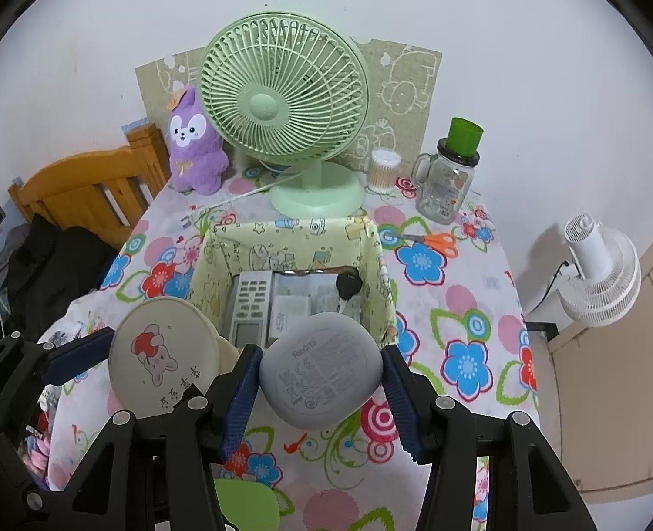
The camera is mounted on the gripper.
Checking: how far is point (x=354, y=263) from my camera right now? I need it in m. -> I'd say 0.348 meters.
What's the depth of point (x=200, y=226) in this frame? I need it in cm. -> 43.5 centimeters, roughly.
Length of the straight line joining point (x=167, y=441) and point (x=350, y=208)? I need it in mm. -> Straight line: 435 millimeters.
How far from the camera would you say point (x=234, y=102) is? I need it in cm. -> Roughly 25.4 centimeters.
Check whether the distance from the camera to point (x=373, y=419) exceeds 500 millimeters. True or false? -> false
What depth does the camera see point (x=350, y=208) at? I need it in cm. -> Maybe 45.3 centimeters.
